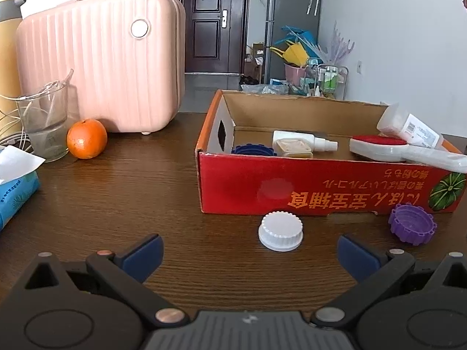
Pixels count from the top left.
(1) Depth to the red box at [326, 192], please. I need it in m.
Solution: That's 0.259 m.
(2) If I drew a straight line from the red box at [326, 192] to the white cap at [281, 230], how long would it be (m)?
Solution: Around 0.061 m.
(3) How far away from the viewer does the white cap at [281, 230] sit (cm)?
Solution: 23.5 cm, roughly.
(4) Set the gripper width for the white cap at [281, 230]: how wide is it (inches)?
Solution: roughly 1.6 in
